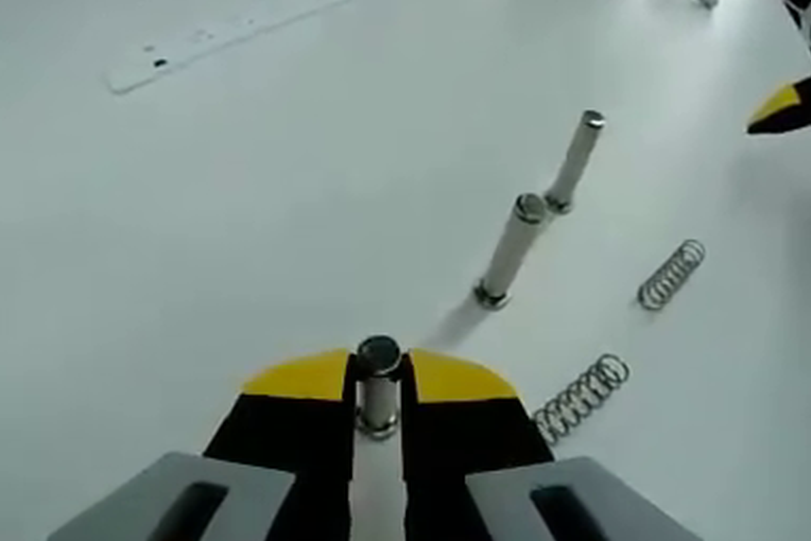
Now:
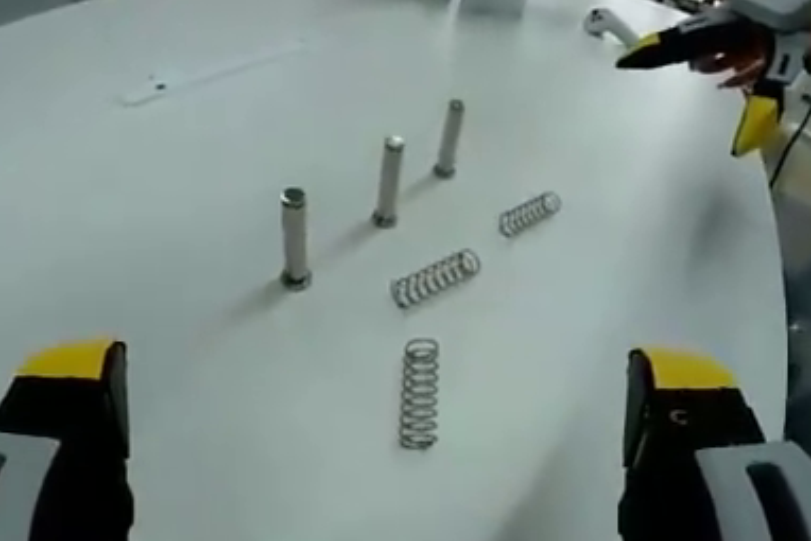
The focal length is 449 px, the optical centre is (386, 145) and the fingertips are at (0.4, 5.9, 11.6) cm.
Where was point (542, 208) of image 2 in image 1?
[683, 269]
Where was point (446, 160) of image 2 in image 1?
[566, 185]
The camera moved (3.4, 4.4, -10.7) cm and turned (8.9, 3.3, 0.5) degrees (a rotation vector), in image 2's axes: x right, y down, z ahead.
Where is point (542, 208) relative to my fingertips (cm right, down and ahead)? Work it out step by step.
Match in image 1: (683, 269)
Lens distortion: too large to triangulate
Depth ≈ 29.3 cm
Right of the camera ≈ 10.7 cm
Down from the camera ≈ 4.4 cm
Offset = (right, down, depth) - fingertips = (10.7, 4.4, 29.3) - (0.4, 5.9, 11.6) = (10.3, -1.5, 17.7) cm
Between the fingers? no
